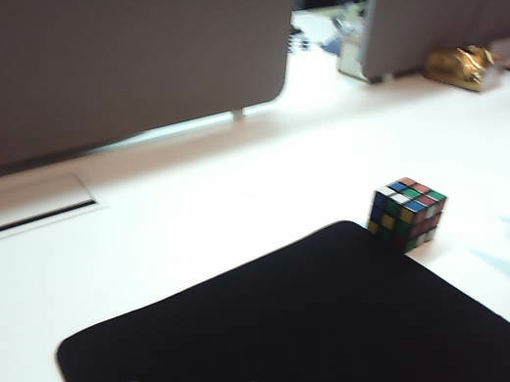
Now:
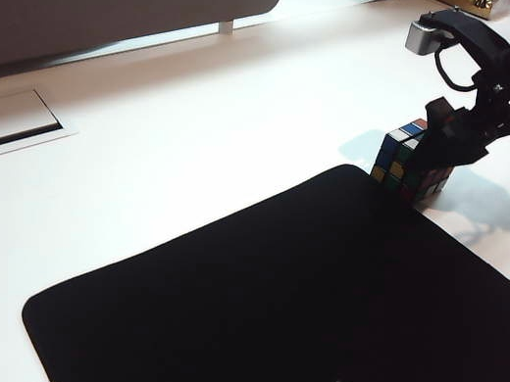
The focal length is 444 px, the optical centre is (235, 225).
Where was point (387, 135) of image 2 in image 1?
[377, 192]
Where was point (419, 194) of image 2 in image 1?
[410, 242]
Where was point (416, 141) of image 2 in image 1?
[401, 195]
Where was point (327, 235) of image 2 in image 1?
[325, 281]
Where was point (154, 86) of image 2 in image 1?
[174, 165]
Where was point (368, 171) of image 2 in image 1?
[364, 226]
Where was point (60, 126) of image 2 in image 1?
[94, 202]
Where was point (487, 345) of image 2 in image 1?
[478, 373]
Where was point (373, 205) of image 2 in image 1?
[368, 254]
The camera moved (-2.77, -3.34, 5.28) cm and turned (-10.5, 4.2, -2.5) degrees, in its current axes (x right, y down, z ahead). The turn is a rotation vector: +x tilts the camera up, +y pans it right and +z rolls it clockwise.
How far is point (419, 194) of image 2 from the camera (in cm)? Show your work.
In image 1: (410, 242)
Lens distortion: small
With the camera's turn undone = (410, 242) rotated by (10.5, -4.2, 2.5) degrees = (375, 168)
Parallax in x = 375 − 419 = -44 px
Pixels from centre = 375 − 235 = 140 px
Depth = (focal length × move right − pixels from centre × move ahead) ÷ parallax = (444 × (-2.77) − 140 × 5.28) ÷ (-44) = (-1229.88 − 739.2) ÷ (-44) = -1969.08 ÷ (-44) = 44.8 cm
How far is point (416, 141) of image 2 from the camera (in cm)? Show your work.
In image 1: (401, 195)
Lens distortion: small
With the camera's turn undone = (401, 195) rotated by (10.5, -4.2, 2.5) degrees = (372, 120)
Parallax in x = 372 − 416 = -44 px
Pixels from centre = 372 − 235 = 137 px
Depth = (focal length × move right − pixels from centre × move ahead) ÷ parallax = (444 × (-2.77) − 137 × 5.28) ÷ (-44) = (-1229.88 − 723.36) ÷ (-44) = -1953.24 ÷ (-44) = 44.4 cm
